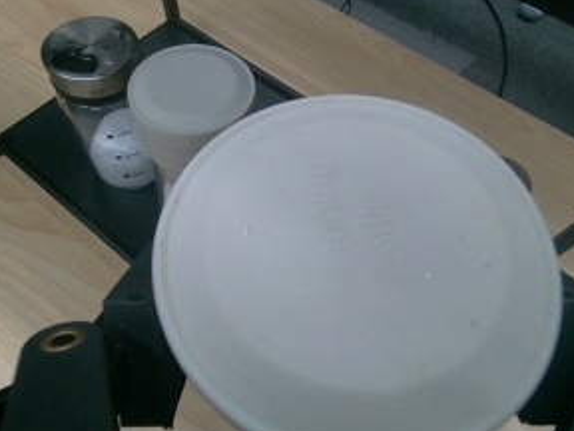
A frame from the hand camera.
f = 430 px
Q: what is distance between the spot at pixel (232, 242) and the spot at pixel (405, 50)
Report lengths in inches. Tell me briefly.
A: Roughly 17.1 inches.
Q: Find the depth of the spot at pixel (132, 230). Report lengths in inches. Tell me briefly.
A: I'd estimate 12.8 inches.
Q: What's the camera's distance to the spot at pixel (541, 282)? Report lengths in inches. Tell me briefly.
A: 2.8 inches or so.
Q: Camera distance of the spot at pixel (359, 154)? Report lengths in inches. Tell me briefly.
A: 3.2 inches from the camera.
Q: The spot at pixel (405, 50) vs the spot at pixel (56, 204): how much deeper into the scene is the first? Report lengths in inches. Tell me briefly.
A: Estimated 4.3 inches.
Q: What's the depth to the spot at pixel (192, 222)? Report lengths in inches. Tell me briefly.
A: It's roughly 3.0 inches from the lens.
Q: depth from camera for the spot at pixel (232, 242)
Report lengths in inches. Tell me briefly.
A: 2.9 inches.
